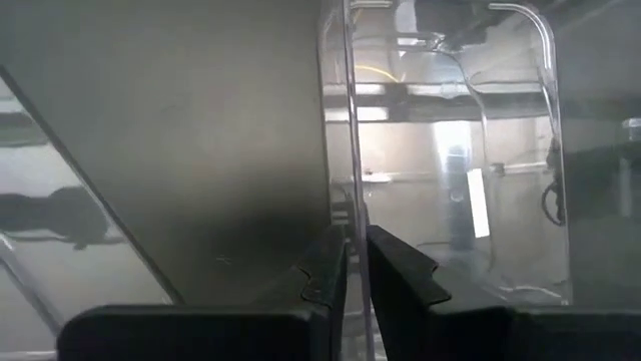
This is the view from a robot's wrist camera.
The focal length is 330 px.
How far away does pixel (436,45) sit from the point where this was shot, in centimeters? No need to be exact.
around 19 cm

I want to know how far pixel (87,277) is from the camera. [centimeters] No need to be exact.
around 16 cm

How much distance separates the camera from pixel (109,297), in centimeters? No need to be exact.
around 16 cm

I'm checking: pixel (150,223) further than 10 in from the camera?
no

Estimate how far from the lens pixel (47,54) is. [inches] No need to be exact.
around 6 in

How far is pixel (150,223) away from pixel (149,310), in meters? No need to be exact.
around 0.15 m

